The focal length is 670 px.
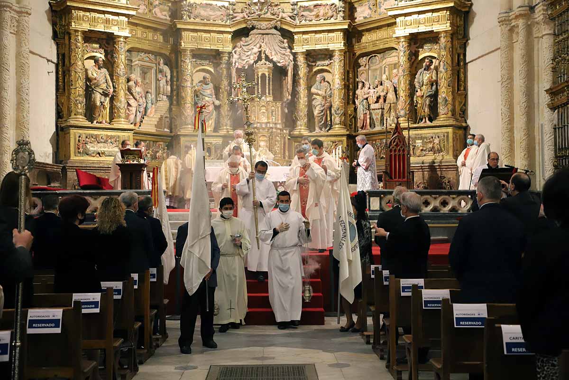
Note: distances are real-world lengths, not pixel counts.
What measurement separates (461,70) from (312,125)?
16.3 feet

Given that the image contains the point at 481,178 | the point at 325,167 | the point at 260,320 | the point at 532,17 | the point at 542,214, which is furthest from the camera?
the point at 532,17

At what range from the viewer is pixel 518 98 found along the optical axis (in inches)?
632

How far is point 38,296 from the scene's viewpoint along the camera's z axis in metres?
5.24

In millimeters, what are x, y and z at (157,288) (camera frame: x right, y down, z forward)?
(-1687, 1297, 8891)

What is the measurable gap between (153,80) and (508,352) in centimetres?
1764

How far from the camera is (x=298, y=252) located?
10.2m

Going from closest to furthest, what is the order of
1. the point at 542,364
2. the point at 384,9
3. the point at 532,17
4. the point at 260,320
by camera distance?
1. the point at 542,364
2. the point at 260,320
3. the point at 532,17
4. the point at 384,9

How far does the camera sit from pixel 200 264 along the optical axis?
841 cm

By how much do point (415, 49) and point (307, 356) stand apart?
13.3m

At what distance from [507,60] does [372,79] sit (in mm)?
4913

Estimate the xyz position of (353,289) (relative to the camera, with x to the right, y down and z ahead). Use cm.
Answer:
(96, 139, 938)

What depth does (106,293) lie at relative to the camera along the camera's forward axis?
18.6ft

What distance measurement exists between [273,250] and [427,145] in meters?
9.41

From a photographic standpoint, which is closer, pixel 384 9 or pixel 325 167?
pixel 325 167

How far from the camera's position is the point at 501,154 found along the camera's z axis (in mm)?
16734

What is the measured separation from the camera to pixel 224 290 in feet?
31.7

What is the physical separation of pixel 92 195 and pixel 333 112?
372 inches

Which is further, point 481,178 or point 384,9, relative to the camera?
point 384,9

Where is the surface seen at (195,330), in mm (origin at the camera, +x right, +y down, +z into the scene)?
(-1318, 2074, 9898)

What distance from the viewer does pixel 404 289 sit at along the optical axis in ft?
22.1

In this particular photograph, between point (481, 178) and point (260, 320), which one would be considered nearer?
point (481, 178)

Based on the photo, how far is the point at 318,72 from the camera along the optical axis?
21344 millimetres
